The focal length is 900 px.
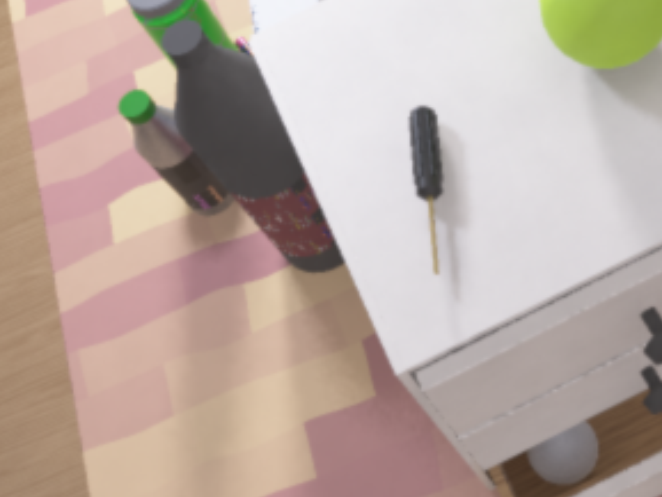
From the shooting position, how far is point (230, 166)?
70.3 centimetres

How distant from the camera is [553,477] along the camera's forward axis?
26.97 inches

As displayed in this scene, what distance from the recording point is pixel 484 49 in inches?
20.92

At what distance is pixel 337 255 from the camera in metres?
0.860

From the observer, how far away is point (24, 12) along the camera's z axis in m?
1.168

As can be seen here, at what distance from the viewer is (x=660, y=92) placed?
0.483 m

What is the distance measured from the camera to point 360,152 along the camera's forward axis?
527 millimetres

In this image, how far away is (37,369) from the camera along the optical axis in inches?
81.11

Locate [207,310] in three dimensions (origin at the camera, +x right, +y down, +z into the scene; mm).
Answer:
(-120, 61, 902)

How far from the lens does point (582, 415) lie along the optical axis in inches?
24.32
